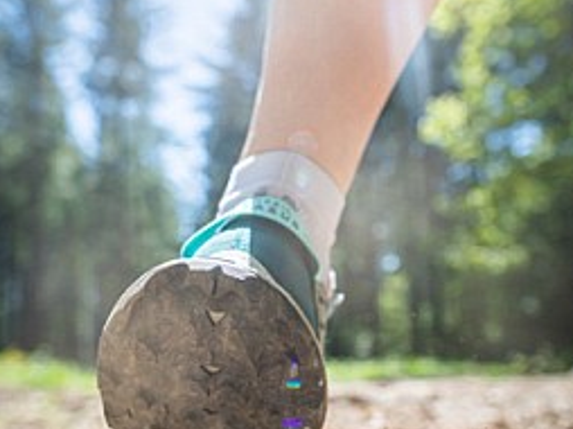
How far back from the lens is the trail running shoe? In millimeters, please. 468
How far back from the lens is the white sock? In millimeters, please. 496
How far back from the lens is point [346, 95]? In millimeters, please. 499
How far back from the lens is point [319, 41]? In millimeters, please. 498
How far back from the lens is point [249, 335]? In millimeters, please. 466
